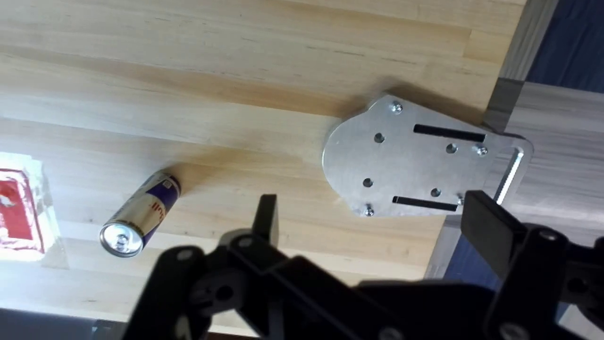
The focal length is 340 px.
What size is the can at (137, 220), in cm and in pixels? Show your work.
Real size ≈ 13.3 cm
Edge pixels: (109, 251), (177, 180)
Size in the image = √((177 - 109)² + (251 - 180)²) = 98 px
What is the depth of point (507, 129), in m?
1.234
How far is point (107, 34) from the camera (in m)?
0.436
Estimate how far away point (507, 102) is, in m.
1.190
